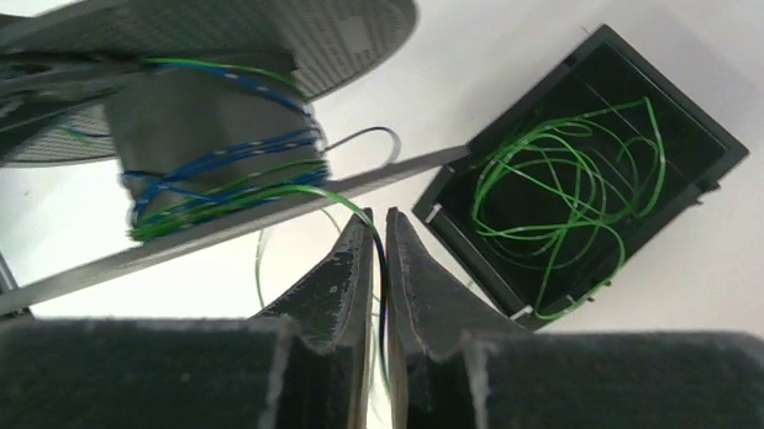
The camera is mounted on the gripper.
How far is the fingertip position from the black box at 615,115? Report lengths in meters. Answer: 0.316
